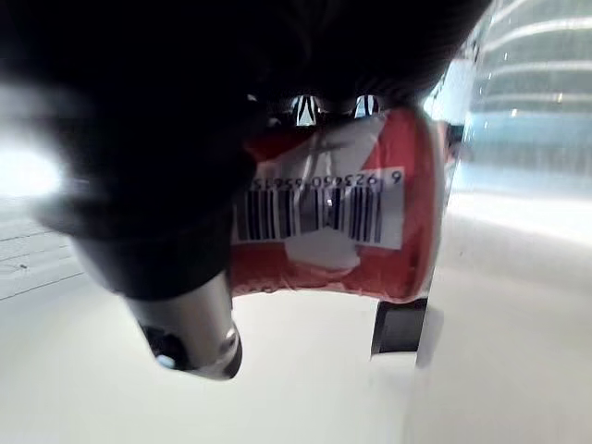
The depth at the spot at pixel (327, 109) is 10.2 cm.
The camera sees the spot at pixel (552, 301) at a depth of 16.7 cm.
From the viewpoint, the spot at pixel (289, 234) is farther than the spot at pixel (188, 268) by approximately 3.1 cm.
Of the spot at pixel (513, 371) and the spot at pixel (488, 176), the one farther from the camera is the spot at pixel (488, 176).
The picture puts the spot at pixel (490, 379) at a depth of 21.5 cm.
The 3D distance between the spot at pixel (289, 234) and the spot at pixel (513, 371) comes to 20.3 cm.
